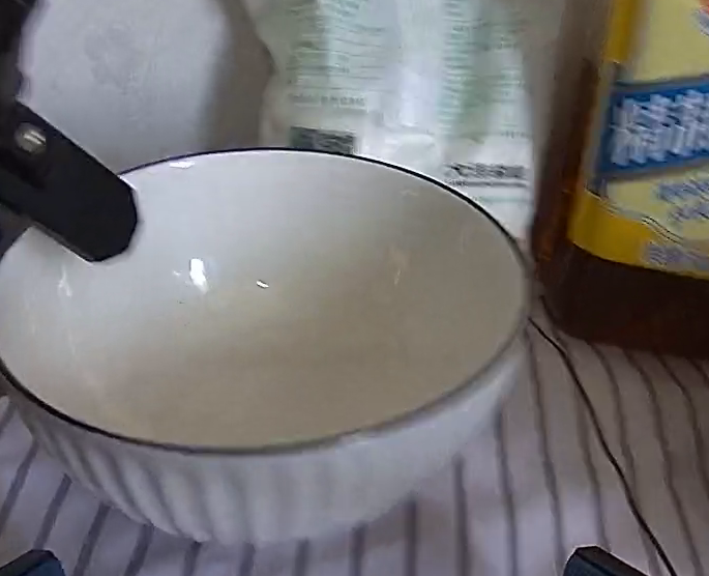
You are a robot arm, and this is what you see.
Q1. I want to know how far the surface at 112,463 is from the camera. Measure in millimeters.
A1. Depth: 125 mm.

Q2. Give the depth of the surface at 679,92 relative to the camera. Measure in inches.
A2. It's roughly 8.3 in from the lens.

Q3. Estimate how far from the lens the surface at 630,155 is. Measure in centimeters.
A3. 22.4 cm or so.

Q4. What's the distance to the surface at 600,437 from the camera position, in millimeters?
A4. Roughly 216 mm.

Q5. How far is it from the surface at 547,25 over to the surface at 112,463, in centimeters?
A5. roughly 20.9 cm

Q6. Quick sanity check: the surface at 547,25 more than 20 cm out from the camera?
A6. yes

